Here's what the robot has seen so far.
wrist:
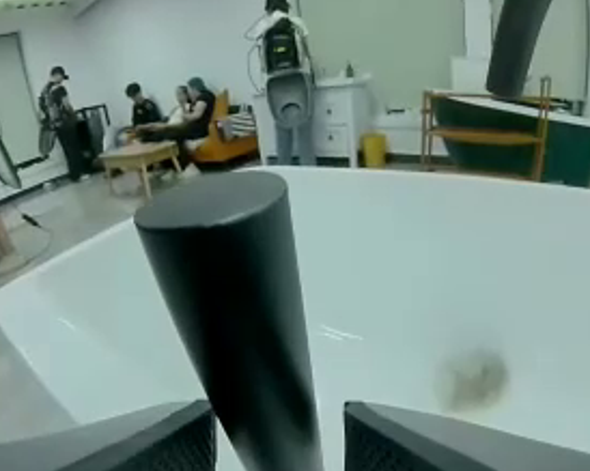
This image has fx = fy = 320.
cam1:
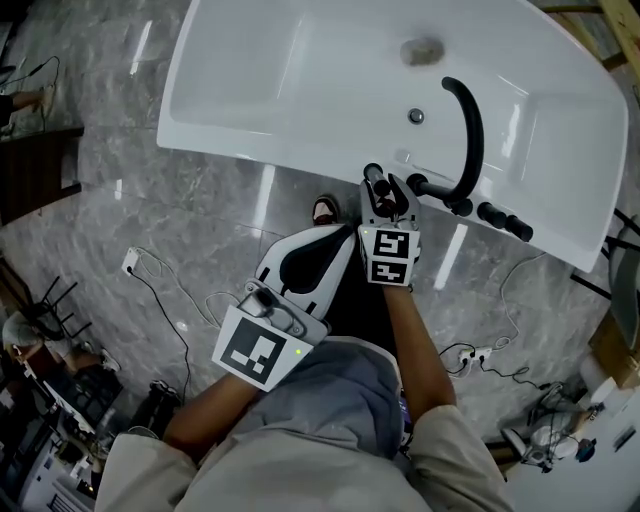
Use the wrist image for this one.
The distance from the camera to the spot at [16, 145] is 3.84m.
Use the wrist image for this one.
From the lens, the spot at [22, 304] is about 0.40m away.
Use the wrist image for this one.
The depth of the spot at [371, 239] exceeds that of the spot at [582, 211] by 0.22m.
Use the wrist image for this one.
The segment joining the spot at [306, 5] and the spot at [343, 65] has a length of 0.68m.
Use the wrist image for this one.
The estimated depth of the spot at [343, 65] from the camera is 2.81m.
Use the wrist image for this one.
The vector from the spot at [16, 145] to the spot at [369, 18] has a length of 4.97m.
